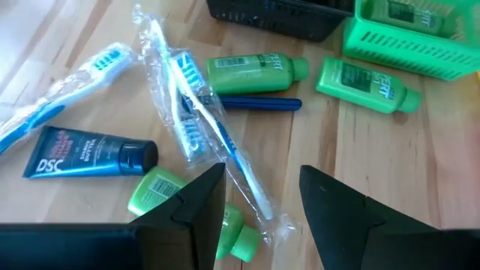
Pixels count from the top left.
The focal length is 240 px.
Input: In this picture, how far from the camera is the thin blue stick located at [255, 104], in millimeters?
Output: About 226 millimeters.
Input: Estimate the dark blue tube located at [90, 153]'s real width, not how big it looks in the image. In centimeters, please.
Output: Roughly 3.7 centimeters.
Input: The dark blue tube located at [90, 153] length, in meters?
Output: close to 0.103 meters
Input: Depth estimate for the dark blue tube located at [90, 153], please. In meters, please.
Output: The camera is 0.188 meters from the dark blue tube located at [90, 153].
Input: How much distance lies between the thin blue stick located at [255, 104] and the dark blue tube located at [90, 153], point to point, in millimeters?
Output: About 143 millimeters apart.
